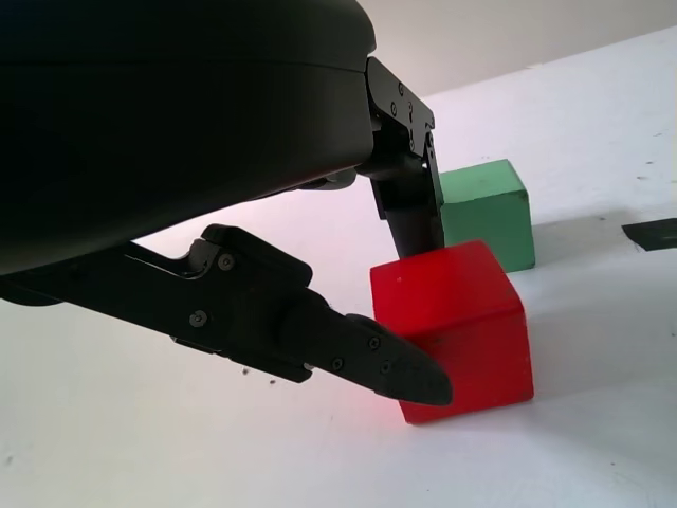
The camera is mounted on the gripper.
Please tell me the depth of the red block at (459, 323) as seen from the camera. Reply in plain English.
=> The camera is separated from the red block at (459, 323) by 13.0 cm.
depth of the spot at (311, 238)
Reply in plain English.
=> The estimated depth of the spot at (311, 238) from the camera is 30.6 cm.
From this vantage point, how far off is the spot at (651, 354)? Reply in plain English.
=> The spot at (651, 354) sits 15.5 cm from the camera.
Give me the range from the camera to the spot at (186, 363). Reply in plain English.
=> The spot at (186, 363) has a depth from the camera of 22.9 cm.
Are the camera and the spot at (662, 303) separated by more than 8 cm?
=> Yes
